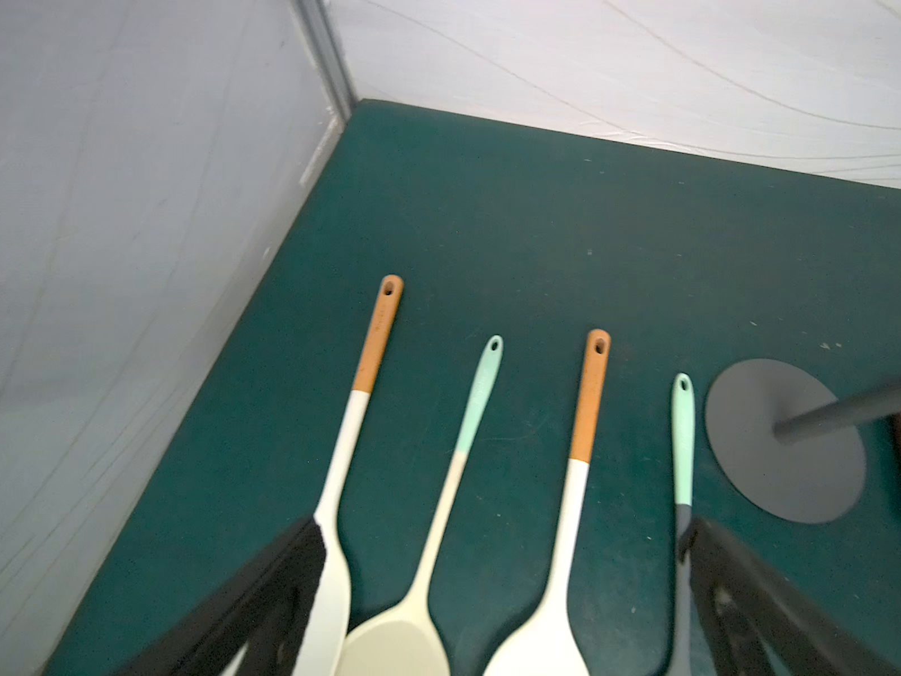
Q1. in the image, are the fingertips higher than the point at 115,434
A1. No.

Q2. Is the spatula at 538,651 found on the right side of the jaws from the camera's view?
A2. Yes

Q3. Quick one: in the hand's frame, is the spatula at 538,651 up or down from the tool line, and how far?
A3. Go 0.237 m down.

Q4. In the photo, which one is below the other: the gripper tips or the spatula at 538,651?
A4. The spatula at 538,651 appears below the gripper tips in the photo.

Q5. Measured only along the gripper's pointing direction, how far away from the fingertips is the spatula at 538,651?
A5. Close to 0.085 m.

